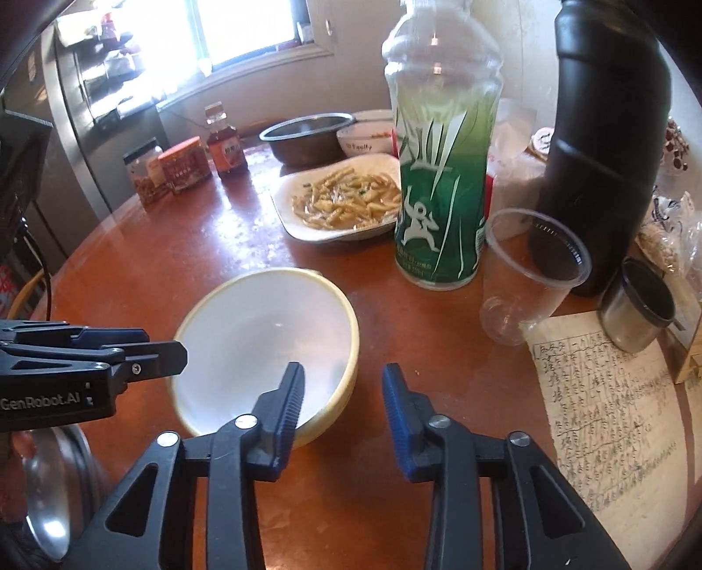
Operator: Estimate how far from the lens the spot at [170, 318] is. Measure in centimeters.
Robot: 21.9 centimeters
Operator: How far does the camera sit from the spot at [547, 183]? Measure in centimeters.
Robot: 15.8 centimeters
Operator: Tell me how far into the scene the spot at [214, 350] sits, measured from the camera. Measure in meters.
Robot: 0.159 meters
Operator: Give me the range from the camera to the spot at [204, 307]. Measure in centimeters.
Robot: 15.8 centimeters
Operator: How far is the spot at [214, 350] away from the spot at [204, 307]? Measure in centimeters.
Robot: 2.9 centimeters
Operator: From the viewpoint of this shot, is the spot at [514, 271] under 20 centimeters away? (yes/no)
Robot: Yes
